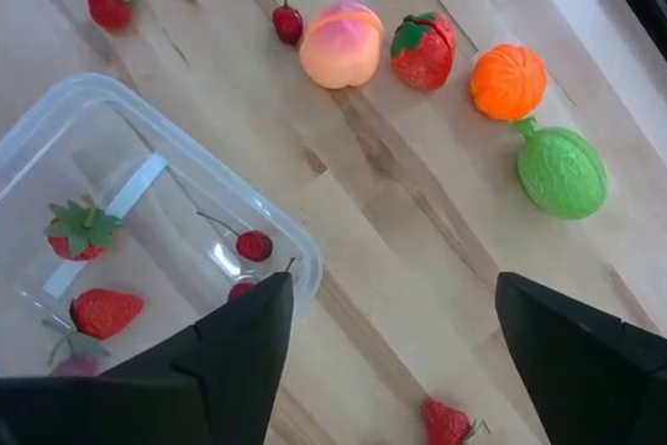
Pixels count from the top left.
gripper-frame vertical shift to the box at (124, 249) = 2 inches down
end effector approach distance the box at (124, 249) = 6 inches
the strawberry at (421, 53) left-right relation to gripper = Right
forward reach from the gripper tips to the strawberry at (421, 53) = 7 inches
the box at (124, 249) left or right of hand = Left
